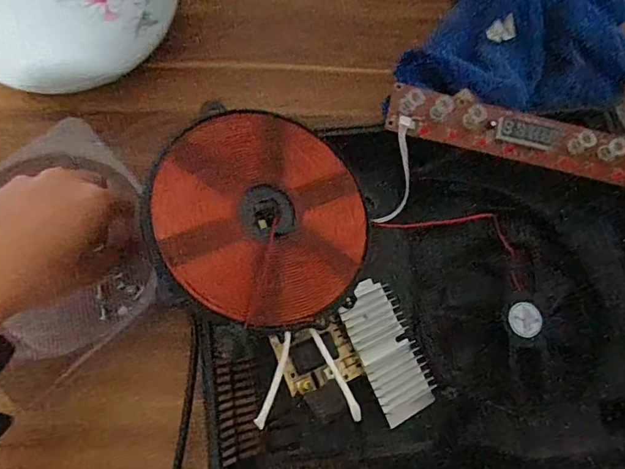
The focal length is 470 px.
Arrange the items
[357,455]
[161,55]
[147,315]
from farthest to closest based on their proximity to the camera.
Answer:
1. [161,55]
2. [147,315]
3. [357,455]

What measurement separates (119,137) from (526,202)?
12.99 inches

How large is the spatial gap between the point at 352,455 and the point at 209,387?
0.384 ft

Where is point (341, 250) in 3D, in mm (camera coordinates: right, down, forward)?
(21, 11, 332)

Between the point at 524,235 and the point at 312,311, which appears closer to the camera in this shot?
the point at 312,311

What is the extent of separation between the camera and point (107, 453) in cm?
35.1

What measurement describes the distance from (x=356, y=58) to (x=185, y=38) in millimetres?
170

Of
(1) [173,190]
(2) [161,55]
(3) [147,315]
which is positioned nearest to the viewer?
(1) [173,190]

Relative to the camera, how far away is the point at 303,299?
0.312 meters

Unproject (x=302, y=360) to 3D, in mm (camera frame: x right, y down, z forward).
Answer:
(-7, 87, 321)

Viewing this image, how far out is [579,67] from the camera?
40.4 cm

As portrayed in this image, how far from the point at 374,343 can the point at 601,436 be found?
183 millimetres

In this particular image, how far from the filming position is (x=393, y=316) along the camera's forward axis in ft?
1.163

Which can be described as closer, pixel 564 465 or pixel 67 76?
pixel 564 465

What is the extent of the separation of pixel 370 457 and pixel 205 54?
0.393 metres

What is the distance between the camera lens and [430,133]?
358mm

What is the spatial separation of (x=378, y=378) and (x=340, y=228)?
0.110 metres

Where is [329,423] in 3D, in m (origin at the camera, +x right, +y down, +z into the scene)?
(0.013, 0.140, 0.345)

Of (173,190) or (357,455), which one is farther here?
(357,455)

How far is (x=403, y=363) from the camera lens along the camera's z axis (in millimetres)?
345

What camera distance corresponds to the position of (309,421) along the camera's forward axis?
34.4 cm

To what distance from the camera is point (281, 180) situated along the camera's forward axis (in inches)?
13.10

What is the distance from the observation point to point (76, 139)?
36.4cm
